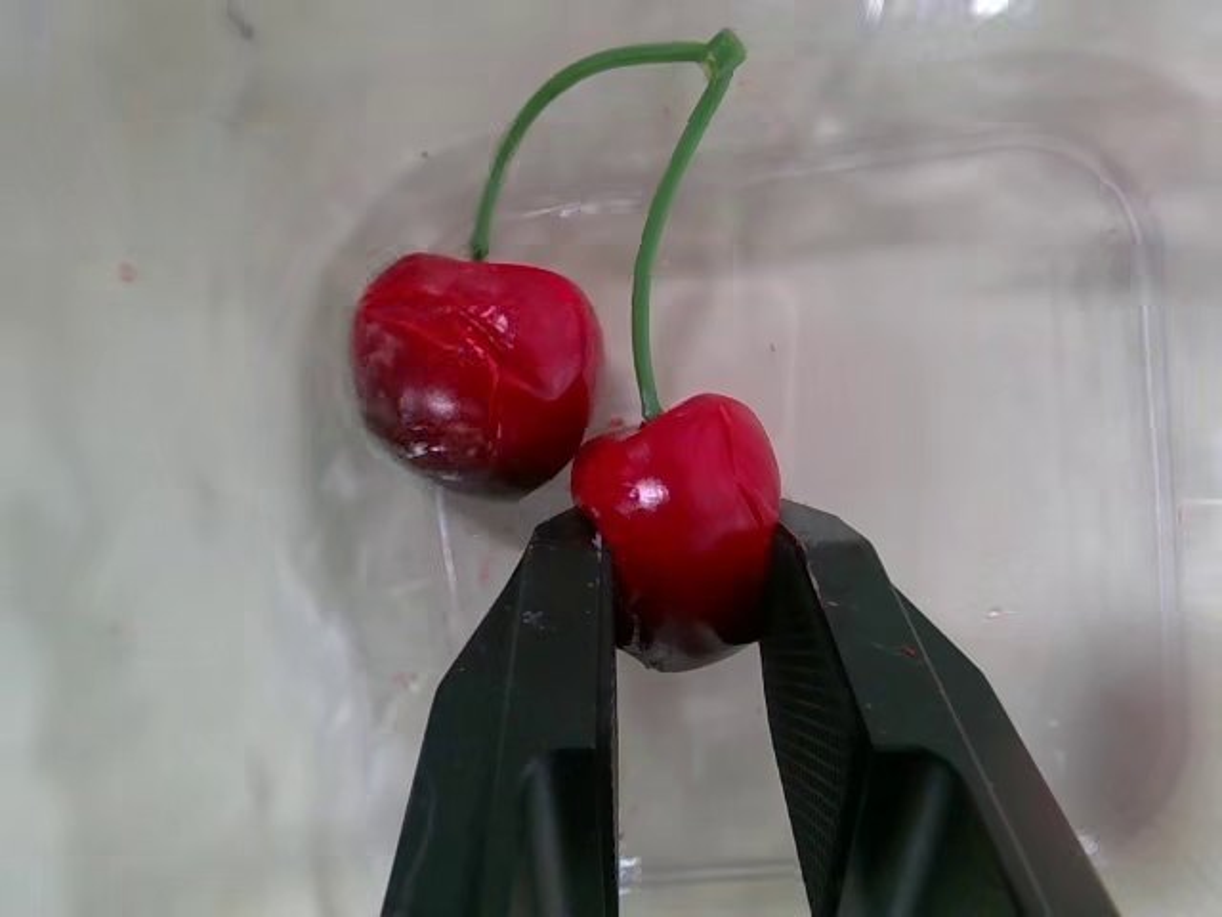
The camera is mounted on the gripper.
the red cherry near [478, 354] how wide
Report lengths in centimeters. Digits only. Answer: 2.8
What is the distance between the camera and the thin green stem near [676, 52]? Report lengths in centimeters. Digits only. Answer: 9.4
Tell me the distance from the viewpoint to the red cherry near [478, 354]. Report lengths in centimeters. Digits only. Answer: 8.1
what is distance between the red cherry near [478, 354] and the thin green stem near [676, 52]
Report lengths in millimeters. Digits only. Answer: 47
